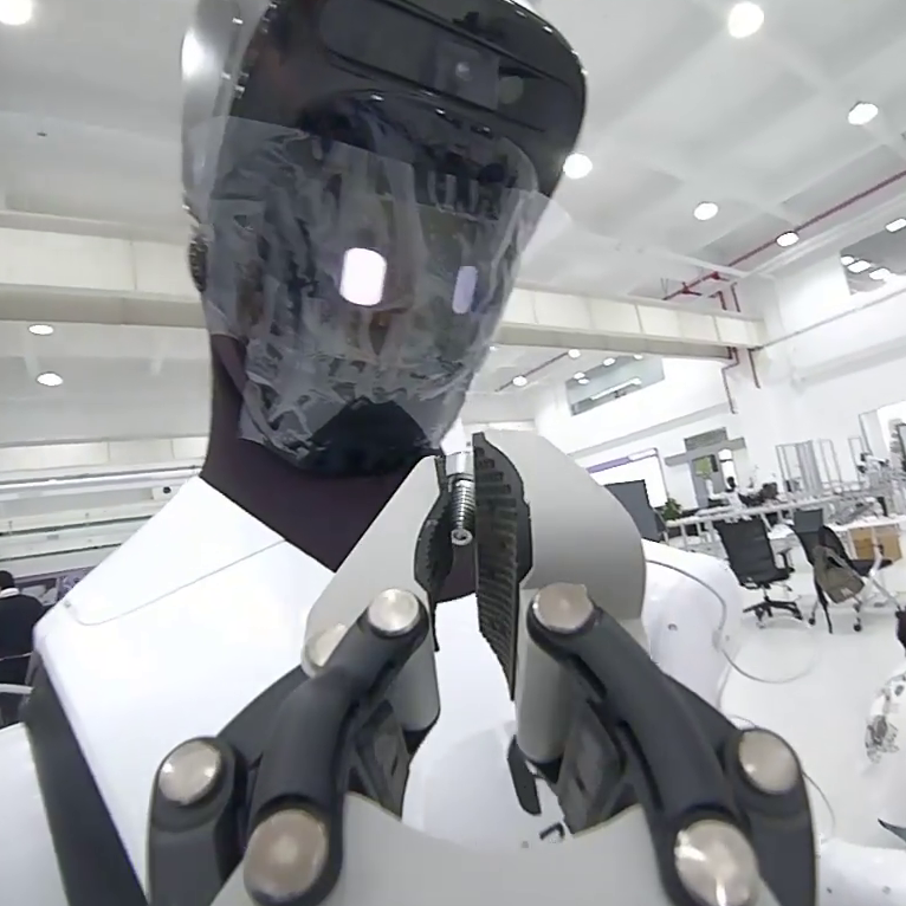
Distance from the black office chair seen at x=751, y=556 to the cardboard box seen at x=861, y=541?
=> 65.0 cm
